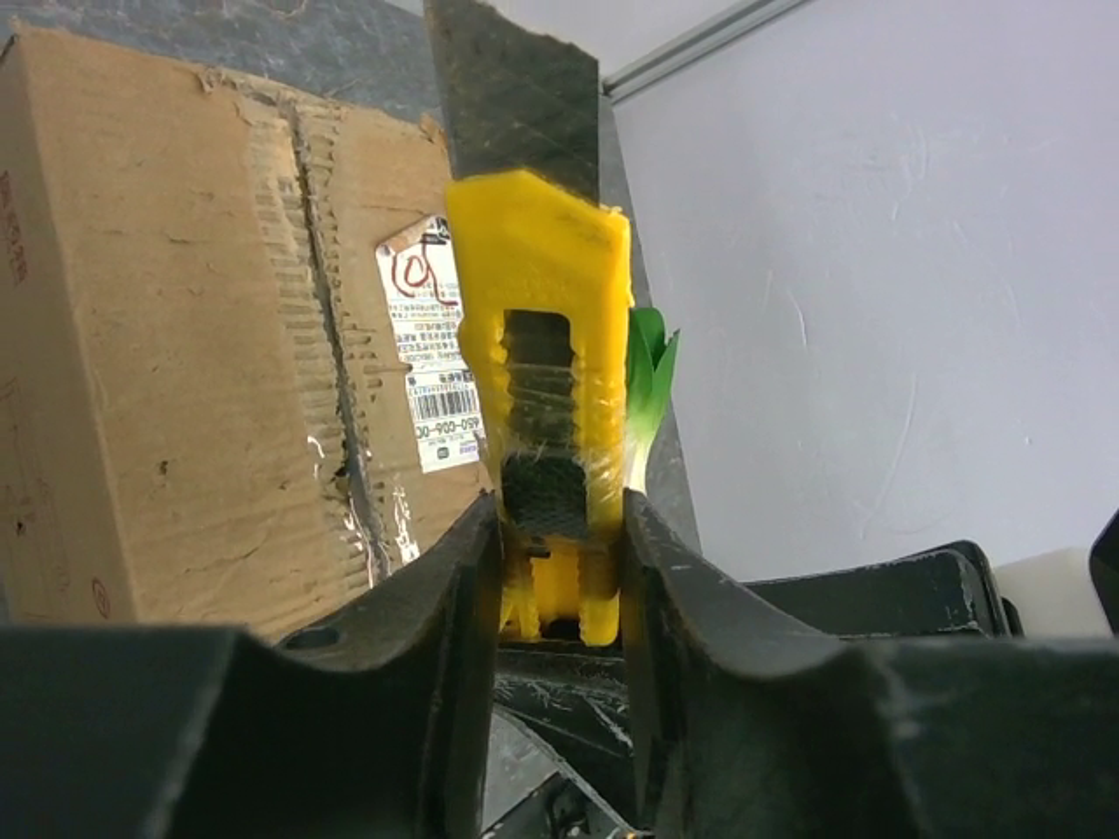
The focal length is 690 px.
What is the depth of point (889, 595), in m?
0.157
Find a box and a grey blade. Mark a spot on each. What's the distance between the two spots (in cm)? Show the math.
Box: pixel (212, 464), depth ≈ 24.4 cm
Grey blade: pixel (518, 91), depth ≈ 8.6 cm
Offset across the image ≈ 13.4 cm
Depth offset = 24.4 − 8.6 = 15.8 cm
Total distance = √(offset across the image² + depth offset²) = √(13.4² + 15.8²) = 20.7 cm
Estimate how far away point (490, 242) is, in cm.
9.4
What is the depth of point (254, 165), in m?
0.273
